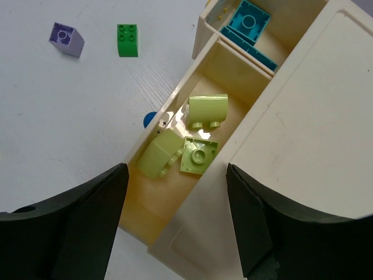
Measured left/right from the fingertips, the open drawer @ (234, 74) sits 4.5cm to the right.
